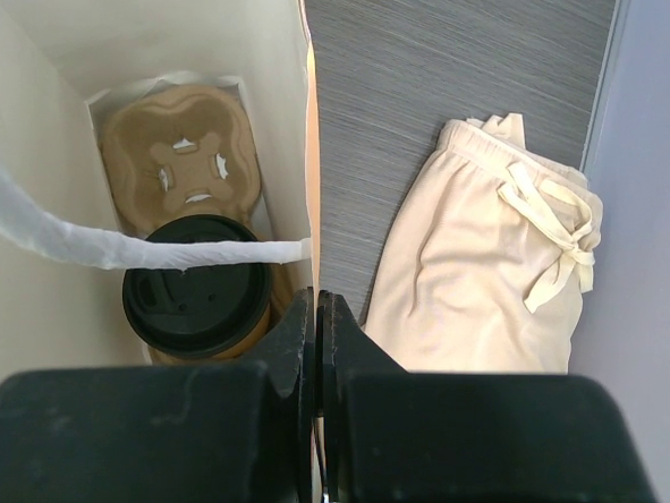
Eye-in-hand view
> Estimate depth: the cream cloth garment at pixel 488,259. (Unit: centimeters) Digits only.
40.0
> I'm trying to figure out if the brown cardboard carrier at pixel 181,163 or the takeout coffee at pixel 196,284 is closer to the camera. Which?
takeout coffee
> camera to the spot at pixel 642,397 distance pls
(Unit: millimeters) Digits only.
378
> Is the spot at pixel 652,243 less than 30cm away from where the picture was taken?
no
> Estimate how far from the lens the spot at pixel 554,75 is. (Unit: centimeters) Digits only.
45.9
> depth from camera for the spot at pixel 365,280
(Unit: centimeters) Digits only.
40.2
